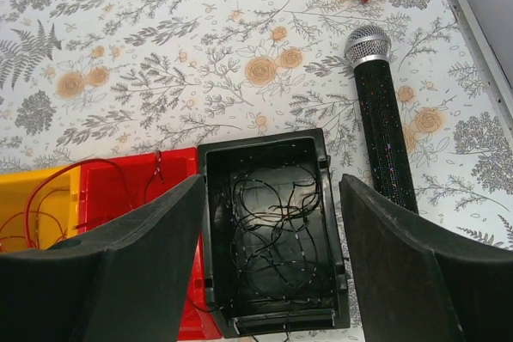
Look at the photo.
If a pan meant to centre the black microphone went the right way but far too far, which edge of the view would the black microphone drift toward, left or right?
Left

If a pan meant to centre the black microphone went the wrong way, which edge of the view would the black microphone drift toward, right or left?
Right

